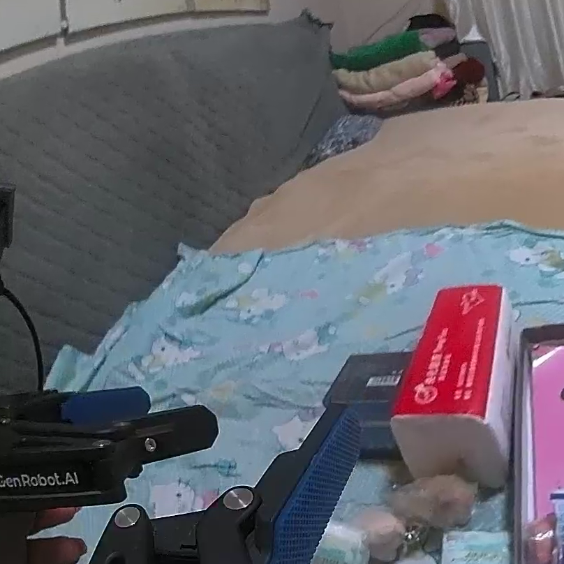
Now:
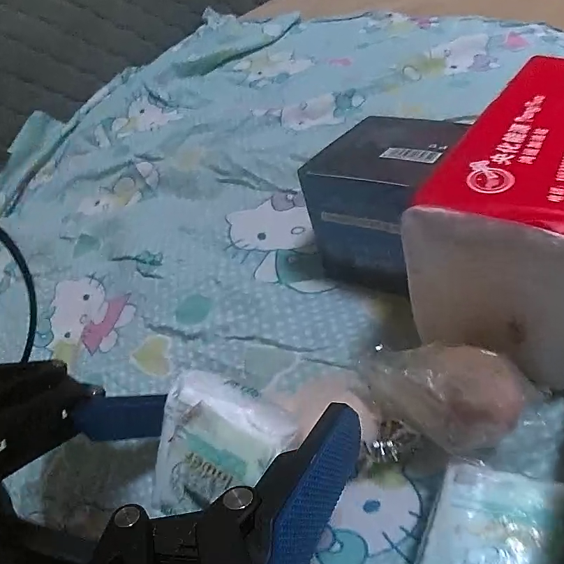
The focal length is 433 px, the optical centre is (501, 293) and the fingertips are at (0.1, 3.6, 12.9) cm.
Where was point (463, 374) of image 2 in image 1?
[439, 488]
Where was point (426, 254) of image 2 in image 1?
[405, 436]
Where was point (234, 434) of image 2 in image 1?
[336, 539]
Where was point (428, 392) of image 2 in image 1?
[423, 499]
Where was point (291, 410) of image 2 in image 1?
[359, 524]
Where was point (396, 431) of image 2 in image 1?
[415, 528]
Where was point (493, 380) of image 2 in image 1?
[453, 487]
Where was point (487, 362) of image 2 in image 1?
[450, 480]
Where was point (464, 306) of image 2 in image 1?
[432, 456]
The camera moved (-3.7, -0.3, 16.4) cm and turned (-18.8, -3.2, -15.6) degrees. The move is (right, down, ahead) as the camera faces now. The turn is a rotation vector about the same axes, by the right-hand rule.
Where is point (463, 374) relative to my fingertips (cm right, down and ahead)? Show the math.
Same point in image 1: (439, 488)
Lens distortion: too large to triangulate
Depth ~ 14.9 cm
Right of the camera = (x - centre x) * depth / focal length = (463 - 501) * 14.9 / 433 = -1.3 cm
Down from the camera = (y - centre y) * depth / focal length = (374 - 293) * 14.9 / 433 = 2.8 cm
Offset = (right, down, depth) - fingertips = (-1.3, 2.8, 14.9) - (0.1, 3.6, 12.9) = (-1.4, -0.8, 2.0) cm
If I closed now, would that point be between the fingertips? no
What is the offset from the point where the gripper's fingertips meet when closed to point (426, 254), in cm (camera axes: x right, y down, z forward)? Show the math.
Same point in image 1: (405, 436)
Lens distortion: too large to triangulate
Depth ~ 15.2 cm
Right of the camera = (x - centre x) * depth / focal length = (426 - 501) * 15.2 / 433 = -2.6 cm
Down from the camera = (y - centre y) * depth / focal length = (254 - 293) * 15.2 / 433 = -1.4 cm
Offset = (right, down, depth) - fingertips = (-2.6, -1.4, 15.2) - (0.1, 3.6, 12.9) = (-2.7, -5.0, 2.3) cm
If I closed now, would that point be between the fingertips? no
